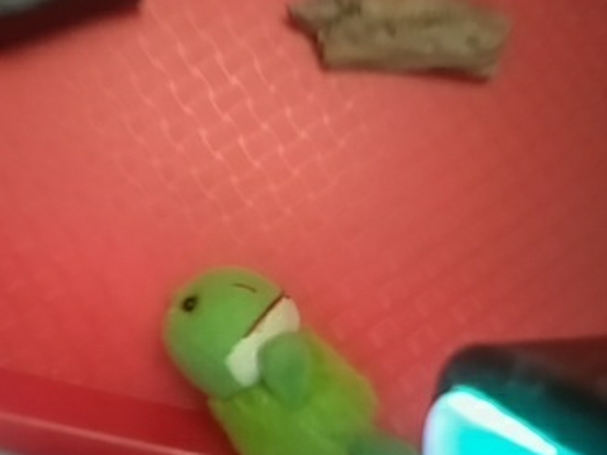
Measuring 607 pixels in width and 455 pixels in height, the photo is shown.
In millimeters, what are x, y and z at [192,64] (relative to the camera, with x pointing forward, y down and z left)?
(182, -50, 33)

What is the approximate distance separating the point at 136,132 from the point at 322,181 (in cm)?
5.7

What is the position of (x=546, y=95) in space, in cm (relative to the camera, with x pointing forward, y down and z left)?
(20.5, -4.2, -7.8)

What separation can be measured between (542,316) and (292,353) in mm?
95

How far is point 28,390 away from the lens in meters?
0.160

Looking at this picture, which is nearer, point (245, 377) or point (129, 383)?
point (245, 377)

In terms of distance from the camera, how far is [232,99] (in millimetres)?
184

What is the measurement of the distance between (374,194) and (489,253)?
4.0 centimetres

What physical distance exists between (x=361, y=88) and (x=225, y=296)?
0.083m

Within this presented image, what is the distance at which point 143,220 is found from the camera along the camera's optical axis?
0.576 feet

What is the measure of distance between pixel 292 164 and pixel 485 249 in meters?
0.065

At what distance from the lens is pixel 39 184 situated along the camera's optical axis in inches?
6.72

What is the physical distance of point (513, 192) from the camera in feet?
0.654

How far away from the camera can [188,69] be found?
182 millimetres

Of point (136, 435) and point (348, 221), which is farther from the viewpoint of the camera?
point (348, 221)

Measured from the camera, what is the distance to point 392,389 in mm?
187

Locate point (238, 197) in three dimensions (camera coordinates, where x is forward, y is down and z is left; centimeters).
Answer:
(18.2, -0.9, 1.9)

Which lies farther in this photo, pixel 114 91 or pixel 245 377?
pixel 114 91

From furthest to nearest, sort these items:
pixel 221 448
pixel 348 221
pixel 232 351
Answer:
pixel 348 221 > pixel 221 448 > pixel 232 351

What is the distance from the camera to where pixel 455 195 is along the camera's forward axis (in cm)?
19.5

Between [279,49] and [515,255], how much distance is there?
0.096 m

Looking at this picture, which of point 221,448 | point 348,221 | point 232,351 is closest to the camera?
point 232,351

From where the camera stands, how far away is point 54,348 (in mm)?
168
